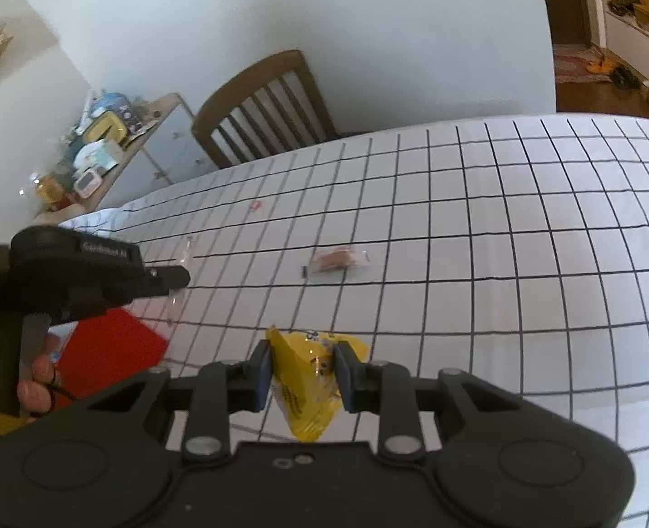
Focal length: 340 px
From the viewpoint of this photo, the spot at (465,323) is 23.7 centimetres away.
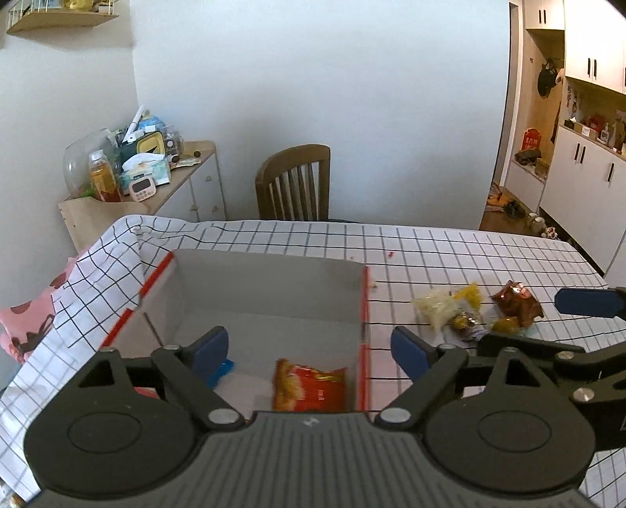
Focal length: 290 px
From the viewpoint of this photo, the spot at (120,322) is 28.1 centimetres away.
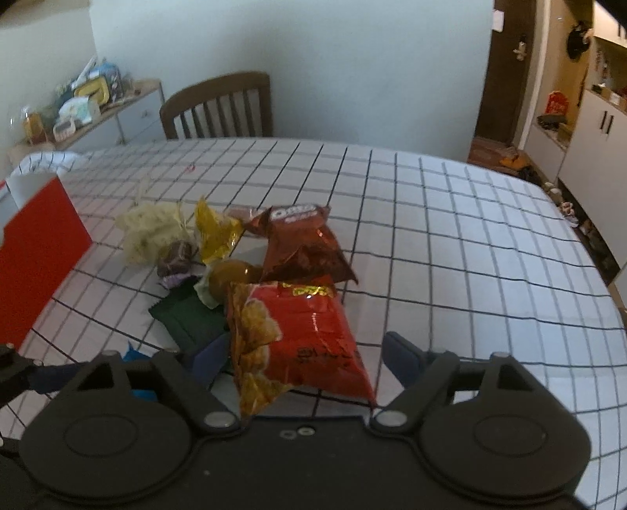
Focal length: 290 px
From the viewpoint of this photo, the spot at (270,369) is 13.7 centimetres away.
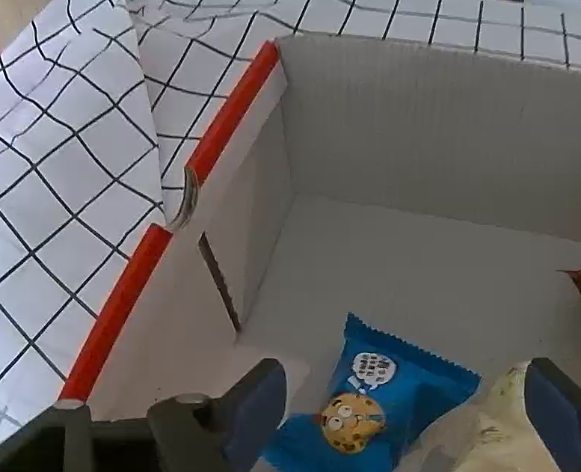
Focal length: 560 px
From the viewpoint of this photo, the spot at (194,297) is 23.0 centimetres away.
